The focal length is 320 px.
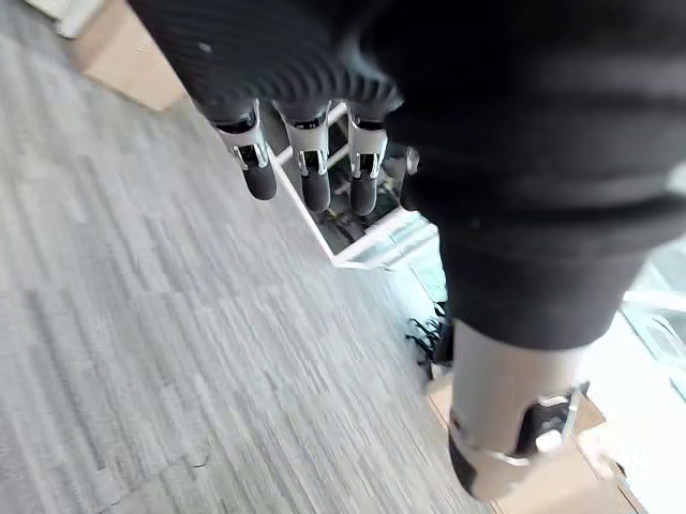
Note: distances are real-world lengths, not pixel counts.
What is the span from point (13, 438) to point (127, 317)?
0.369 meters

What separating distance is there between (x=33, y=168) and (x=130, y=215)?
10.78 inches

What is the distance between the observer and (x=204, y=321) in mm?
1151

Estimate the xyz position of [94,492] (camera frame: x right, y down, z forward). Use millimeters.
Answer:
(-503, 442, 630)

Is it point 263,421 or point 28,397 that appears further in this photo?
point 263,421

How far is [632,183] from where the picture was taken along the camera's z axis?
0.048m

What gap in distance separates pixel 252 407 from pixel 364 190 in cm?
115.2

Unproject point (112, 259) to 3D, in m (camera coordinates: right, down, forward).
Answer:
(-0.704, -0.019, 0.956)

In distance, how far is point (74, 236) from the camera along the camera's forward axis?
0.888 m

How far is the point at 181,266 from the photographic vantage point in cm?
121.2

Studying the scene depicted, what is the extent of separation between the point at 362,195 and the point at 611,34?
0.134 m

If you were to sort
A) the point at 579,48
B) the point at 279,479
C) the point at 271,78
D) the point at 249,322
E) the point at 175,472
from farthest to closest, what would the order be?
the point at 249,322, the point at 279,479, the point at 175,472, the point at 271,78, the point at 579,48

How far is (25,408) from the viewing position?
0.606 m

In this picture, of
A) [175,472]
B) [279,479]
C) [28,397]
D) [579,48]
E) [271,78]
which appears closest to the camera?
[579,48]

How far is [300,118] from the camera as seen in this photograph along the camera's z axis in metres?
0.125

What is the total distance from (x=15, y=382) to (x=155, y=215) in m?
0.754

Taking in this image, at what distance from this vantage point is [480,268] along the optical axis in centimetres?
6.1

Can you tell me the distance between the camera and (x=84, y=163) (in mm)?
1059

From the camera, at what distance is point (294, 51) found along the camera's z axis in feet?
0.215

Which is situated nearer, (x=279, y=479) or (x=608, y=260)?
(x=608, y=260)

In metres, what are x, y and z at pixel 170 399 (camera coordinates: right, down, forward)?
(-0.488, 0.360, 0.876)

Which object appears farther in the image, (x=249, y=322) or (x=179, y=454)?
(x=249, y=322)

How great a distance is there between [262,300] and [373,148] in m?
1.504
